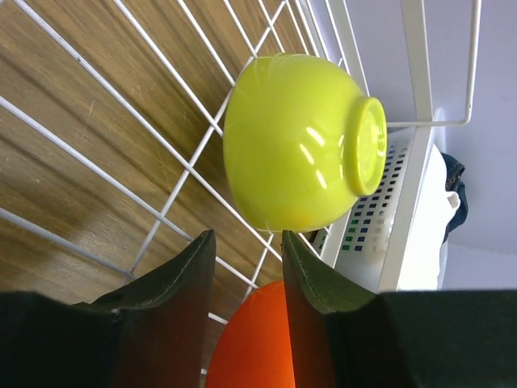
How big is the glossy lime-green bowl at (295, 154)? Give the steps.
True size ≈ 9.5 cm
Opposite edges: (304, 55), (304, 232)
Size in pixels = 232 − 55 = 177 px
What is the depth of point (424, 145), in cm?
29.3
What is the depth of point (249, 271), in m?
0.267
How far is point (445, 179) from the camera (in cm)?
37.9
